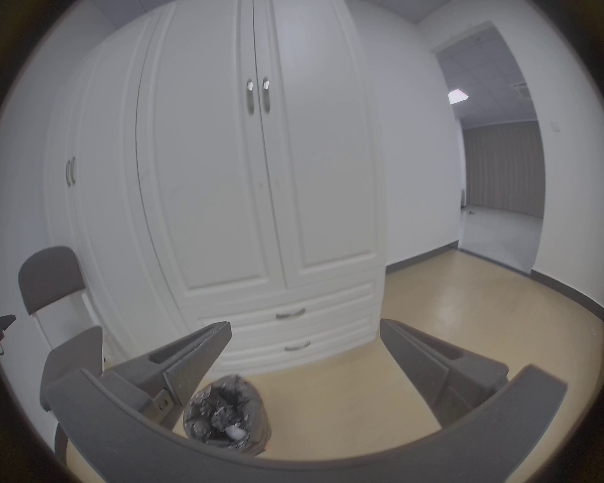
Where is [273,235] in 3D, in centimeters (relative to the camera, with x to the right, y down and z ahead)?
(-8.4, -1.8, 48.0)

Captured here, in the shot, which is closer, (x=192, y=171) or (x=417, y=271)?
(x=192, y=171)

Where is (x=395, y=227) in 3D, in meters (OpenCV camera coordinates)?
(0.772, -0.121, 1.233)

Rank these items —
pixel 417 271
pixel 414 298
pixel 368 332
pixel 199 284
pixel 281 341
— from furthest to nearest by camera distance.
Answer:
1. pixel 417 271
2. pixel 414 298
3. pixel 368 332
4. pixel 281 341
5. pixel 199 284

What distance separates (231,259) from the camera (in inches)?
18.49

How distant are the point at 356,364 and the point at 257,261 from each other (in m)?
0.657

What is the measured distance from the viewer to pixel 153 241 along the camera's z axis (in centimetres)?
39.7

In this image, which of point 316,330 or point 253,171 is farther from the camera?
point 316,330

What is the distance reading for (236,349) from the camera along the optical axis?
559mm

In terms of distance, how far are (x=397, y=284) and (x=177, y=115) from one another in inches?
62.26

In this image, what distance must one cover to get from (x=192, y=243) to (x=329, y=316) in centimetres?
55.3

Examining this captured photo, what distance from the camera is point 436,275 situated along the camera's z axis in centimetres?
116.8

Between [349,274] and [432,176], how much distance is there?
139.1 cm

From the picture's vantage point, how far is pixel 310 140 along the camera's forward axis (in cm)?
42.7

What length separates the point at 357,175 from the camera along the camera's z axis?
19.11 inches

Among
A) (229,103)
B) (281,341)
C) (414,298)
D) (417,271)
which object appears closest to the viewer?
(229,103)

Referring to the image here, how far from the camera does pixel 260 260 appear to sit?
1.609 ft

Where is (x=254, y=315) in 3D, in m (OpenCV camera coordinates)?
(-0.169, 0.259, 0.534)

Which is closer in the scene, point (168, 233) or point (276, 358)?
point (168, 233)

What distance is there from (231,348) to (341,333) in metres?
0.466

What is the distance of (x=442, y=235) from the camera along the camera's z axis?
4.658ft

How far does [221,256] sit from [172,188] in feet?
0.811

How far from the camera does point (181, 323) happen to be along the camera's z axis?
482mm
